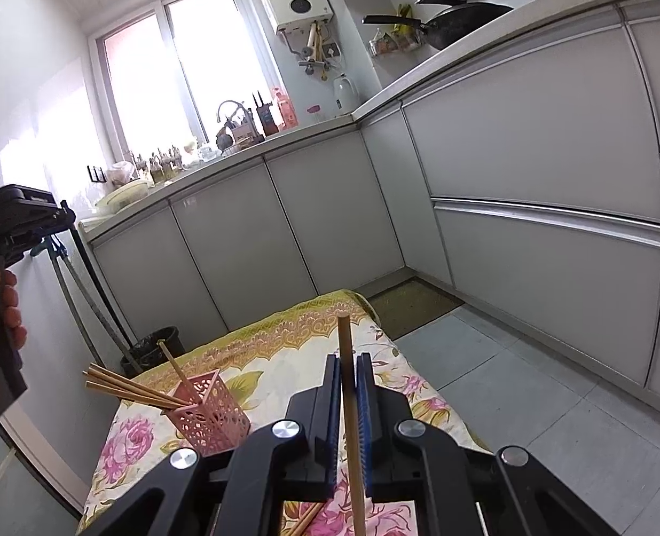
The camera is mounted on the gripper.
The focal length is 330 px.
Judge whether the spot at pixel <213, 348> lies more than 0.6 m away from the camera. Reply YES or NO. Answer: YES
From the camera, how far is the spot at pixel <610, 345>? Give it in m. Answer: 0.46
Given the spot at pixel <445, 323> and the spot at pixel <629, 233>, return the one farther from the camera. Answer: spot at pixel <445, 323>
